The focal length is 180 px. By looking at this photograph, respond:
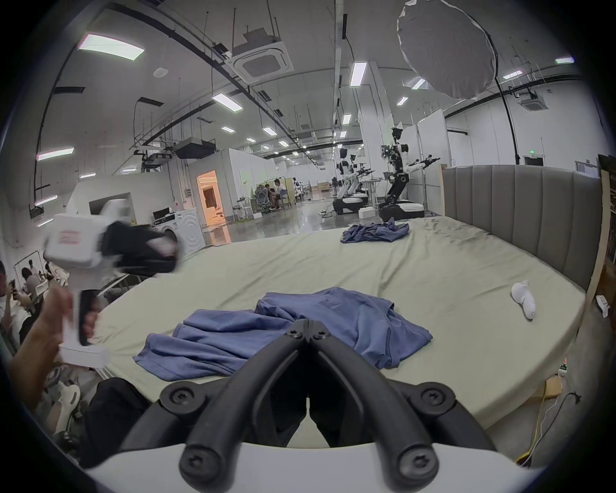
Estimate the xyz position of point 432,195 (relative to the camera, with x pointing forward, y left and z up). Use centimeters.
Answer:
(274.1, -227.1, 93.2)

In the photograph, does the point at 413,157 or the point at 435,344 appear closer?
the point at 435,344

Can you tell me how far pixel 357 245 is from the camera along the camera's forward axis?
0.818 m

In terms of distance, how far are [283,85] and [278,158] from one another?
3142 millimetres

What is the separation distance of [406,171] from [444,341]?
2.542m

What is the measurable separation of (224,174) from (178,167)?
2192 millimetres

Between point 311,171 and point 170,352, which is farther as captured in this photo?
point 311,171

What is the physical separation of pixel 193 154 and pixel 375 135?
22.308 feet

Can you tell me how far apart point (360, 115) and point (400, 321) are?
267.26 inches

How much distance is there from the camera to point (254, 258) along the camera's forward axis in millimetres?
876

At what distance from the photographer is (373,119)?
4924 millimetres

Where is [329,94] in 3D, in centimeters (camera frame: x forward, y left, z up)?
(571.7, -89.1, 617.4)

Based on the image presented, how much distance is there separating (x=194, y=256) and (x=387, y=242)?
1191 millimetres

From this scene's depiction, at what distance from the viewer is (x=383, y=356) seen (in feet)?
0.767

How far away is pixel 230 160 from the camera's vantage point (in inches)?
249.14

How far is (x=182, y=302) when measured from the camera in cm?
53.4

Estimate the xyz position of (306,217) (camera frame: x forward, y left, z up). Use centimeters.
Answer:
(469.2, 2.2, 76.2)

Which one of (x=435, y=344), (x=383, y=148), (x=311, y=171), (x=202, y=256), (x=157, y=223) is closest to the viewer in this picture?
(x=435, y=344)

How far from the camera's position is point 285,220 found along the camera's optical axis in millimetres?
4750

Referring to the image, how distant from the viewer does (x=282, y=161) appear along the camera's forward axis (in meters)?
7.298

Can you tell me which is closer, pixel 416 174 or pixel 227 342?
pixel 227 342

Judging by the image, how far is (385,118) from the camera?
4.778m

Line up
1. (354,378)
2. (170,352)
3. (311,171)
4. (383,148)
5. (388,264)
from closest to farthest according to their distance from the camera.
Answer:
(354,378), (170,352), (388,264), (383,148), (311,171)
